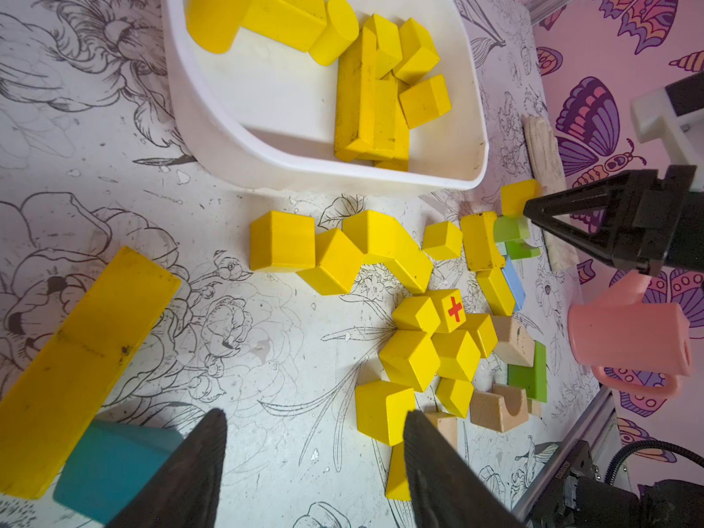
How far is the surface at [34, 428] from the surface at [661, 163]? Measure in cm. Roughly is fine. 83 centimetres
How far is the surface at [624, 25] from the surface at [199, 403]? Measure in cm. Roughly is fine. 84 centimetres
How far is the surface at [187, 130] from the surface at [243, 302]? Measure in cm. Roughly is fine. 9 centimetres
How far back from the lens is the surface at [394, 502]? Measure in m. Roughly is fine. 0.23 metres
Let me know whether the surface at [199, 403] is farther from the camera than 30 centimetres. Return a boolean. false
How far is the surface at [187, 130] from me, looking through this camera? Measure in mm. 138 millimetres
